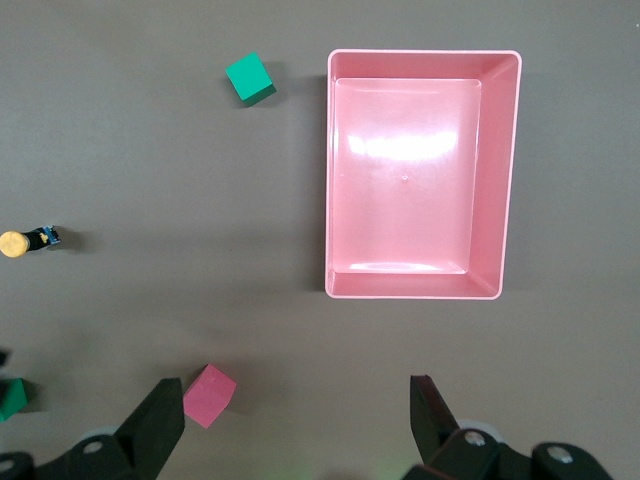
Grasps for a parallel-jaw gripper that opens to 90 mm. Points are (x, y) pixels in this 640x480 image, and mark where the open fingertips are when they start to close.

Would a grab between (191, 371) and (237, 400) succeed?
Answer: Yes

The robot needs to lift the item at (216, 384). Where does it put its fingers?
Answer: [[188, 384], [230, 406]]

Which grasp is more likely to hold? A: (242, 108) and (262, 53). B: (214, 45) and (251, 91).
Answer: A

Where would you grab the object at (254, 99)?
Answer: [[232, 93], [274, 69]]

